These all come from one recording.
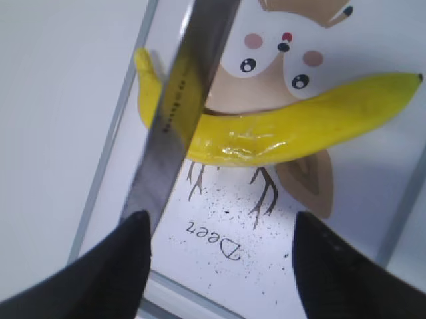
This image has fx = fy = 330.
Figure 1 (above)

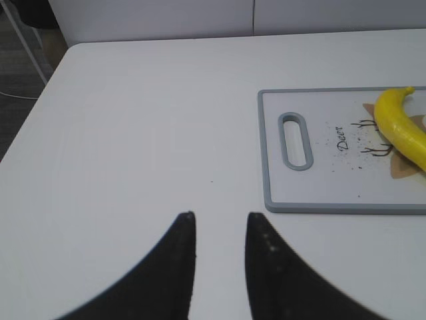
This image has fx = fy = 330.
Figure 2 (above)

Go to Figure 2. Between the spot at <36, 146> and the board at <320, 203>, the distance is 16.0in.
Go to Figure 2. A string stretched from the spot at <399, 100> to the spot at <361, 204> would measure 7.0in.
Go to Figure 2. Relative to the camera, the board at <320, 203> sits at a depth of 15.4in.
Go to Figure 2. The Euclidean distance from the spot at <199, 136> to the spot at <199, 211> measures 4.9in.
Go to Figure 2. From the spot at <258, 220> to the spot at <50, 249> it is 13.6in.
